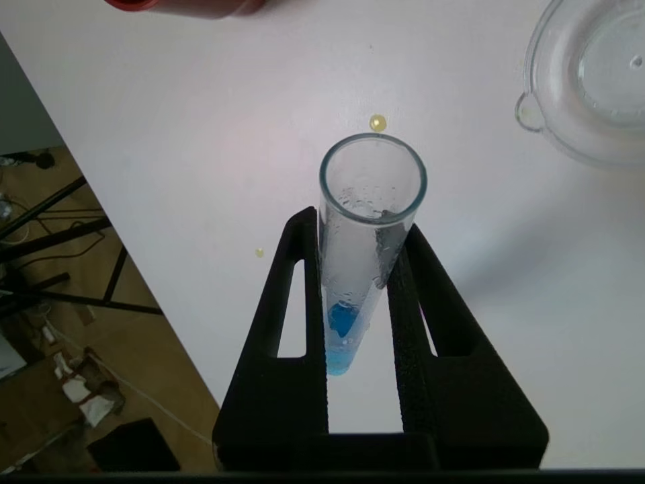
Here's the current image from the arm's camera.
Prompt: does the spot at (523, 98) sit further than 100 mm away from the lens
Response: yep

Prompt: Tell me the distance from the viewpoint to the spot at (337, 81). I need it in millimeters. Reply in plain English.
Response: The spot at (337, 81) sits about 275 mm away.

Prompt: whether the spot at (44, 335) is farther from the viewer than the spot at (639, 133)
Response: yep

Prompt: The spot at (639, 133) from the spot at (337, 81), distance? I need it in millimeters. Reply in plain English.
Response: That's roughly 166 mm.

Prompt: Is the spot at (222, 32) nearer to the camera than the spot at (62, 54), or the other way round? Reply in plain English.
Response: The spot at (222, 32) is nearer.

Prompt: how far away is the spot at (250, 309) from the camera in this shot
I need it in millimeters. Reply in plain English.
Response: I'd estimate 376 mm.

